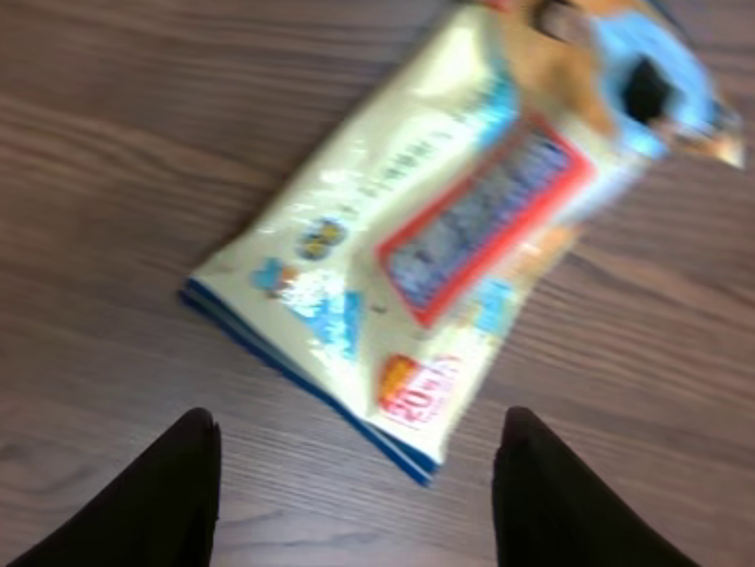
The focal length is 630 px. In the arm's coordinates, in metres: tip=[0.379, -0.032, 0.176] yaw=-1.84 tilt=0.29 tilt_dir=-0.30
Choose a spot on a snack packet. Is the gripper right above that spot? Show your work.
Snack packet: pixel (371, 285)
Where the gripper would land: (340, 240)
Error right in the picture ≈ 0.012 m
Error up in the picture ≈ -0.017 m
Picture right, in the arm's axes = (cos(yaw), sin(yaw)) = (cos(-1.84), sin(-1.84)) = (-0.266, -0.964)
Picture up, in the arm's axes = (-sin(yaw), cos(yaw)) = (0.964, -0.266)
Move = error right · picture right + error up · picture up = 0.012 · (-0.266, -0.964) + (-0.017) · (0.964, -0.266) = (-0.020, -0.007) m
Goal = tip + move = (0.379, -0.032) + (-0.020, -0.007) = (0.359, -0.039) m
Distance to move = √((-0.020)² + (-0.007)²) = 0.021 m
Lined up (within 0.02 m)? 0.021 ≥ 0.02, so no
